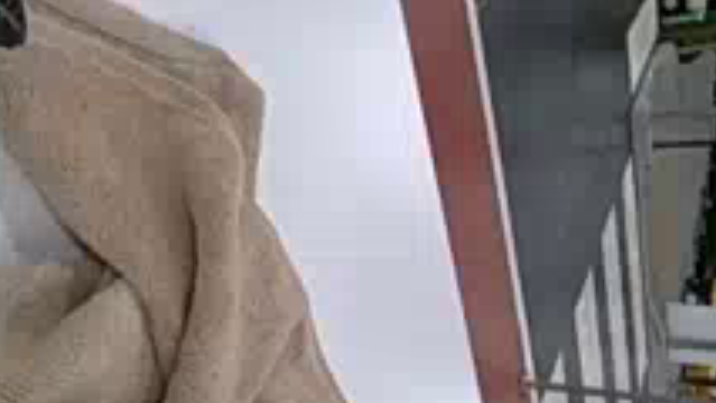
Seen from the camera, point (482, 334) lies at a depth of 10.2 feet.
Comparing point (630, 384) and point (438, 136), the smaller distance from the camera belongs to point (438, 136).
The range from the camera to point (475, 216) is 10.1 feet.
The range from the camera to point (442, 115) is 9.1 feet.
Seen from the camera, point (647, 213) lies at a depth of 23.0 feet.
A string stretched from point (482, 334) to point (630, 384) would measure 12.6 feet.
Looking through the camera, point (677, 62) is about 27.5 feet away.
